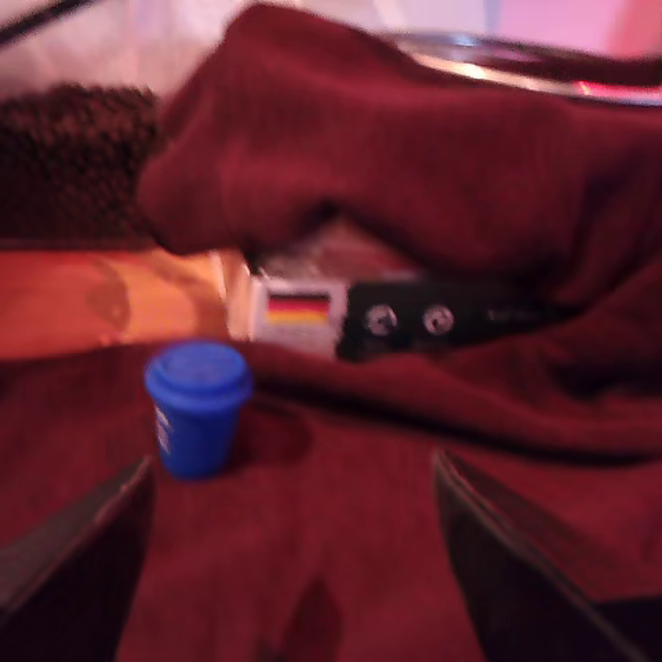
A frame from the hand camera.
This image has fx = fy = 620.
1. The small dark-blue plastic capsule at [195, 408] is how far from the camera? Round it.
20 centimetres.
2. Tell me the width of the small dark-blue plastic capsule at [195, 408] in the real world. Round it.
3 centimetres.
